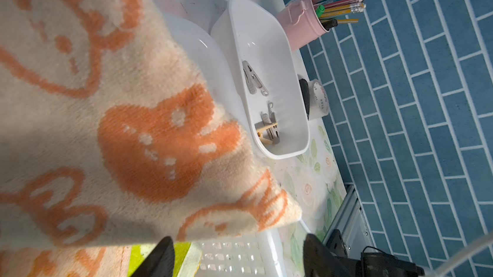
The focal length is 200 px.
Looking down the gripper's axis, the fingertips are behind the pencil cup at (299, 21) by 15.3 in.
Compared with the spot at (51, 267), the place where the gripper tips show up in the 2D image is higher.
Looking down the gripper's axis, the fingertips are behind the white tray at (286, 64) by 12.7 in.
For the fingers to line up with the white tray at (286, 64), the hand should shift 3.6 in right.
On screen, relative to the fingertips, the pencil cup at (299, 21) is higher.
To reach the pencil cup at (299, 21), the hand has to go right.
